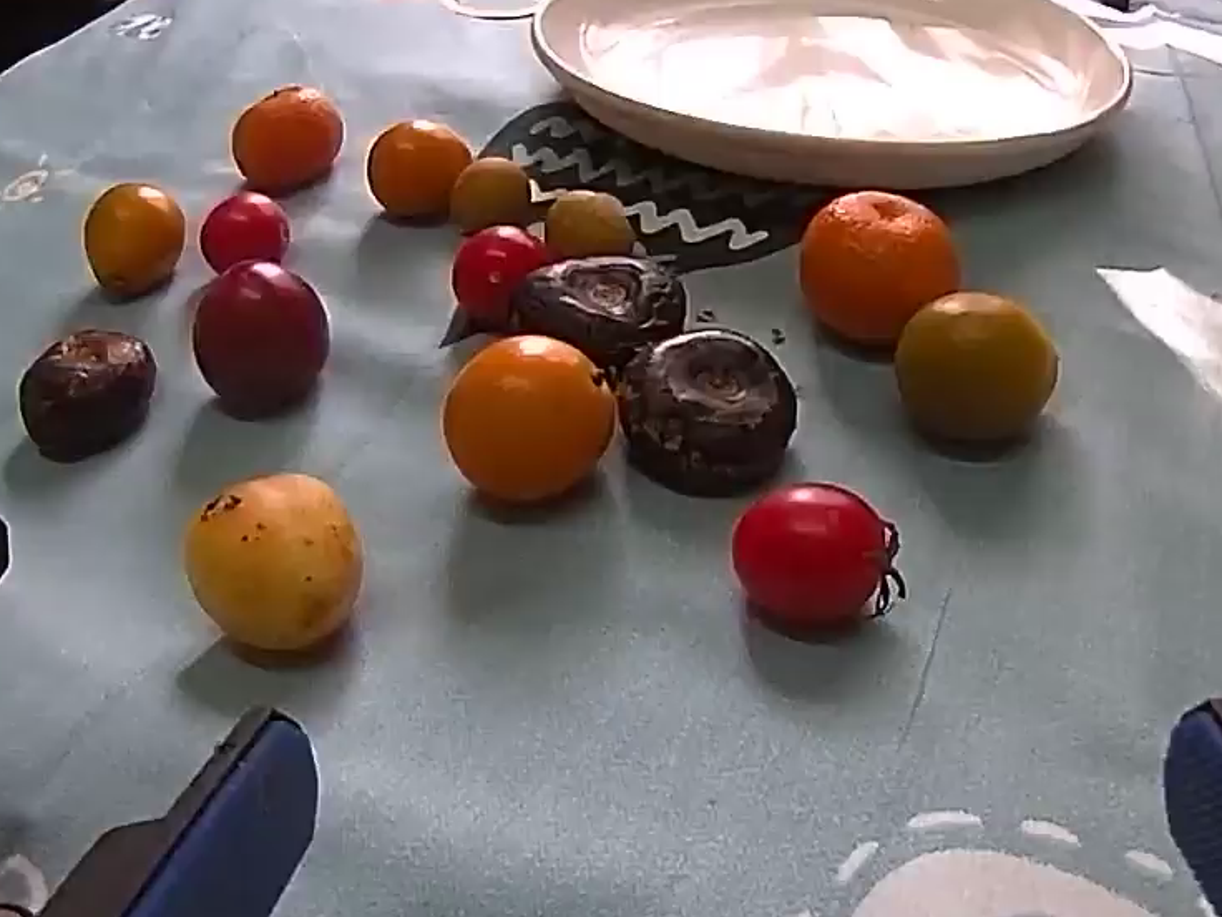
1. Determine whether the red tomato is wider than 2 cm.
Yes.
2. Depth of the yellow fruit from the viewer? Tell me briefly.
Looks like 18.5 cm.
